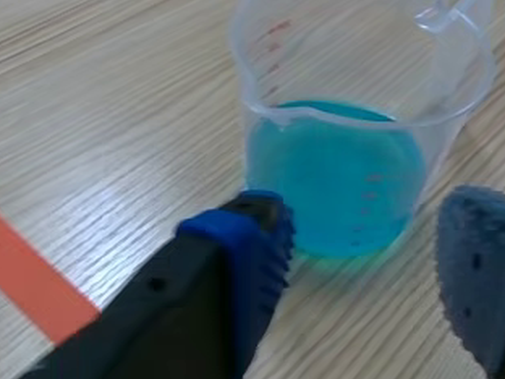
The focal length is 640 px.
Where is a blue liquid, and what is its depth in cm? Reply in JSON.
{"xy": [350, 182], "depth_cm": 22.9}
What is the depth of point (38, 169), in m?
0.278
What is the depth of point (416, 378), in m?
0.233
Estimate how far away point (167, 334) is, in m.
0.094
